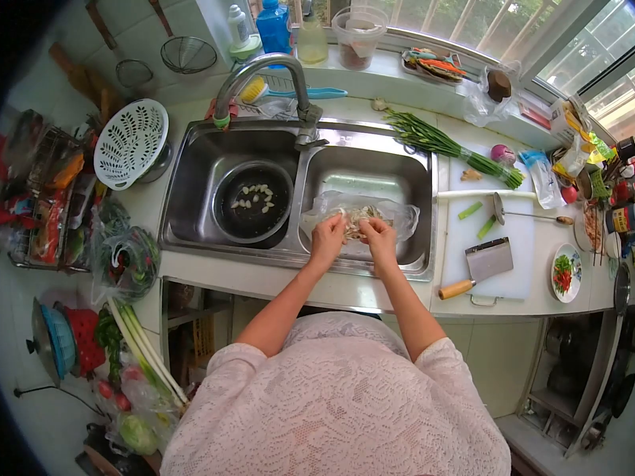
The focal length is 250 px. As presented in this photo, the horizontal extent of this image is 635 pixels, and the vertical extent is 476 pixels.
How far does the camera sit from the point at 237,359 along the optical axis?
11.78 inches

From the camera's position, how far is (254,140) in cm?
81.3

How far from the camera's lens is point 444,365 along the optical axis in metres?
0.31

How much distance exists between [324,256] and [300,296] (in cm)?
8.5

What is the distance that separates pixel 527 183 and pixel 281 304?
0.78m

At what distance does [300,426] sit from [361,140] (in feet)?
2.20

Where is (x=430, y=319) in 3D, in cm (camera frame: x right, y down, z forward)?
(20.1, 14.7, 38.7)

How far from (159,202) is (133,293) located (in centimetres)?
28.5

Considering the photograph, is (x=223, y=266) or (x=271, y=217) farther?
(x=271, y=217)

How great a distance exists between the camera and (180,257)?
623 mm

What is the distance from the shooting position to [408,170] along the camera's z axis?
2.218 feet

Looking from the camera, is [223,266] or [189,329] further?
[189,329]

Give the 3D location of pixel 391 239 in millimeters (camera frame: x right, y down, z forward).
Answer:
(145, 1, 468)

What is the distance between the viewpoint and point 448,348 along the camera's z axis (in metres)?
0.34

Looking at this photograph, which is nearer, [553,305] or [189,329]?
[553,305]

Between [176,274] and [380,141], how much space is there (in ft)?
2.27

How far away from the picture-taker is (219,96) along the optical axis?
1.052 ft

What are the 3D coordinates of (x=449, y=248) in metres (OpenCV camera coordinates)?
(0.332, 0.024, 0.551)

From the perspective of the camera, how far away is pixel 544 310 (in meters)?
0.48

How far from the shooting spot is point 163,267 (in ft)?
2.00

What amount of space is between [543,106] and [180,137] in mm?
1225
